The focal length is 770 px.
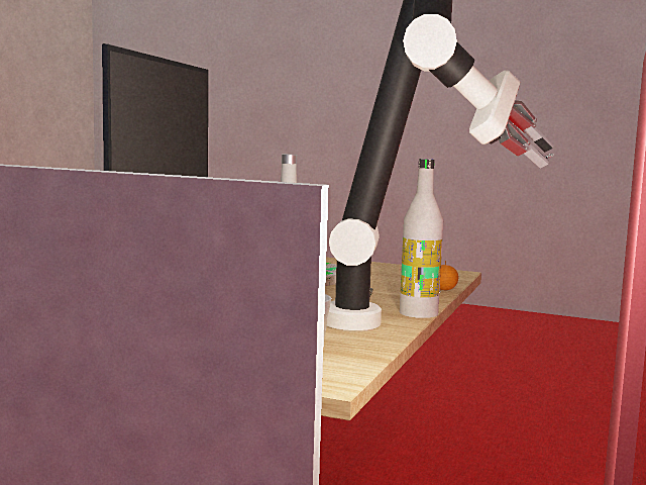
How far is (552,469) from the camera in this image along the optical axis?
226.5 centimetres

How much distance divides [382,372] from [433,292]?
35.4cm

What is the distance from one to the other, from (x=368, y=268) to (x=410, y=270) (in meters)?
0.125

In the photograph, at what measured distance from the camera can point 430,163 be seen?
4.790 feet

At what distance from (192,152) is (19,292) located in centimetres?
58.9

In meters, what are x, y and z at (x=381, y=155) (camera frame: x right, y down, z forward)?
(0.100, -0.151, 1.333)

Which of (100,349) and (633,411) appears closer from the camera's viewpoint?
(633,411)

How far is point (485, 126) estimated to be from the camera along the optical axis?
1.229 metres

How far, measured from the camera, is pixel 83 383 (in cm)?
99.4

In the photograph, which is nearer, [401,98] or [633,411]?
[633,411]

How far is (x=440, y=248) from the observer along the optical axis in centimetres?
148.0

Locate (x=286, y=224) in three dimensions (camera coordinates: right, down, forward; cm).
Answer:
(-4.1, -2.0, 86.0)

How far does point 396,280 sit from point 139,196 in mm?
994

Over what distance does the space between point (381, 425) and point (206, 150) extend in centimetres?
129.1

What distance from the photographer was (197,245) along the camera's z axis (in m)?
0.905

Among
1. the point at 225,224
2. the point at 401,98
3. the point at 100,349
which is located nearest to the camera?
the point at 225,224

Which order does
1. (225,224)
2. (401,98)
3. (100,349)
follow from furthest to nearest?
1. (401,98)
2. (100,349)
3. (225,224)

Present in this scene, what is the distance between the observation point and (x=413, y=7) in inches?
49.73

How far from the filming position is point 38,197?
98.0 cm

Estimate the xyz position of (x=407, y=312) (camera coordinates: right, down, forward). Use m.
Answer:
(0.163, 0.135, 1.491)

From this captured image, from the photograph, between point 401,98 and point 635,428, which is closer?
point 635,428

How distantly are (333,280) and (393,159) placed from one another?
47.9cm

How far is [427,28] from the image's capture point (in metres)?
1.190
